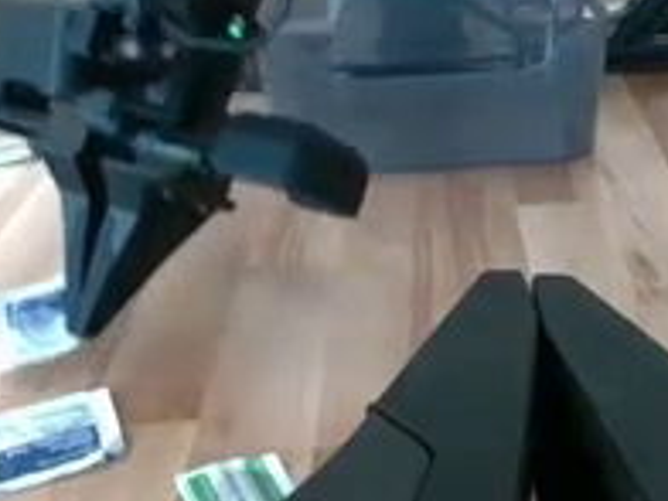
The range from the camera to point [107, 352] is 19 inches.
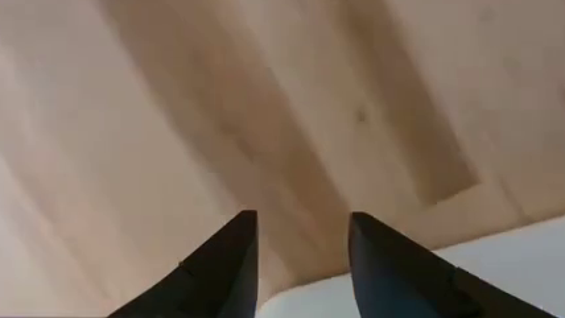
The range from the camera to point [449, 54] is 6 inches.
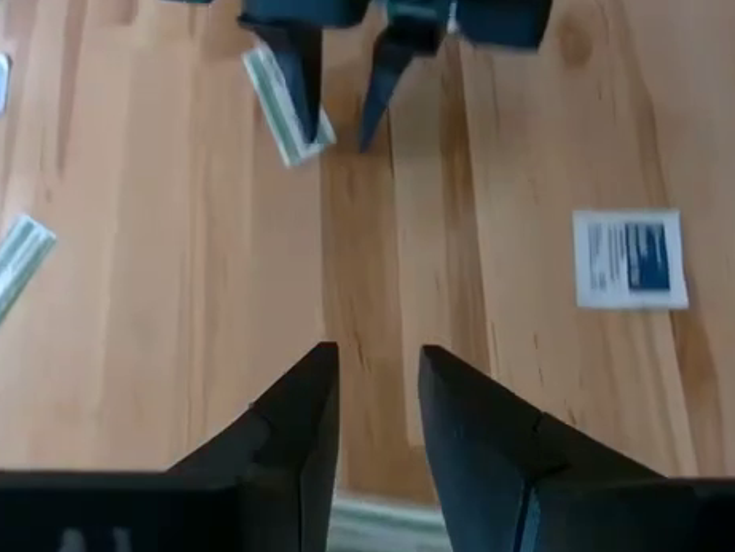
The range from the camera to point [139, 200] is 13 inches.
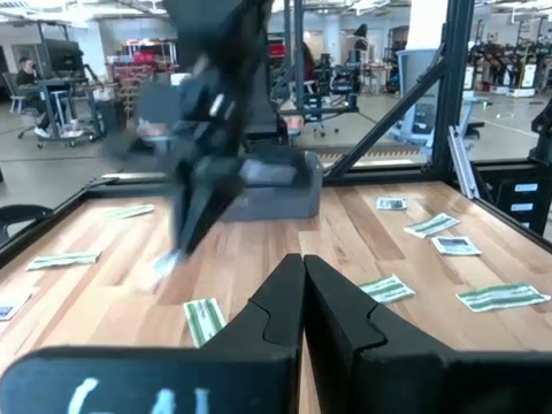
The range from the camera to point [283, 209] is 24 inches.
